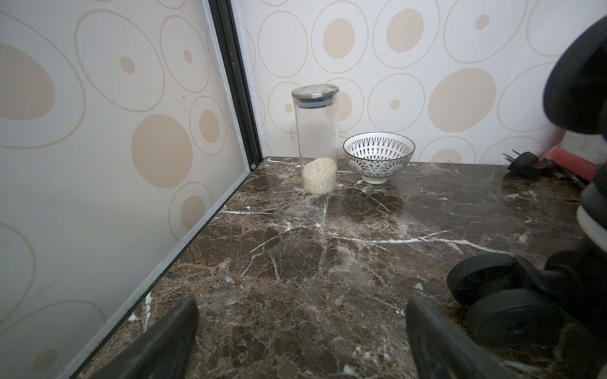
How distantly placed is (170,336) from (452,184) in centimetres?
40.8

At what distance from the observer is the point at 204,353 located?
7.43 inches

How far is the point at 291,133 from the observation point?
50.9 centimetres

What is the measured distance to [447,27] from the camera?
347 millimetres

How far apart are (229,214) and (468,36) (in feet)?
1.558

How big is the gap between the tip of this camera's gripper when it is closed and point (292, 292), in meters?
0.142

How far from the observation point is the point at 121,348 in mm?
198

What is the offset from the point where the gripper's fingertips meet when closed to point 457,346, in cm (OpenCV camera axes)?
(4.9, -0.4, -2.8)

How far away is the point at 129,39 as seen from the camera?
0.886 ft

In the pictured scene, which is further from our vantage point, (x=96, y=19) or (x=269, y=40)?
(x=269, y=40)

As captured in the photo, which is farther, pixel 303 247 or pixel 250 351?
pixel 303 247

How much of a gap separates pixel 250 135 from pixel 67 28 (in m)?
0.322

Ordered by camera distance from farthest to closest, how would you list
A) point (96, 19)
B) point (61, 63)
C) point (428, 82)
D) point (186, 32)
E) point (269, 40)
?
point (269, 40) > point (428, 82) > point (186, 32) > point (96, 19) > point (61, 63)

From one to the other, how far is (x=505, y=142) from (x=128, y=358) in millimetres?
570

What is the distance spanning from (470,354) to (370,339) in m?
0.143

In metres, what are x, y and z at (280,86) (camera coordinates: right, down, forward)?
(-0.044, -0.208, 0.462)

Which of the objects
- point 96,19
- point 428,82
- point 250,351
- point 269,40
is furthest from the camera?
point 269,40

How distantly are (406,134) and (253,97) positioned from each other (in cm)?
34.5

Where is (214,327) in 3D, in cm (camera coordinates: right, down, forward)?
(-8.4, 12.6, 20.6)

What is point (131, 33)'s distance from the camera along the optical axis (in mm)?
272

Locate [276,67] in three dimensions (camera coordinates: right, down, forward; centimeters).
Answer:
(-5.1, -23.7, 44.4)

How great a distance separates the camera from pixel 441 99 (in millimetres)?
399

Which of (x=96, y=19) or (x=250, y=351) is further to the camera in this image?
(x=96, y=19)

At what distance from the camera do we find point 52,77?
206 millimetres

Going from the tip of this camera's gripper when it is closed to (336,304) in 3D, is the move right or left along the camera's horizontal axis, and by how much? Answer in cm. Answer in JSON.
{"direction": "right", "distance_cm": 3.5}

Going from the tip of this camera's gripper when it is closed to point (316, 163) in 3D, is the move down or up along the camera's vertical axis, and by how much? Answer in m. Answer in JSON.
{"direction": "up", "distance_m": 0.088}

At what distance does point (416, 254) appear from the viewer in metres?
0.249
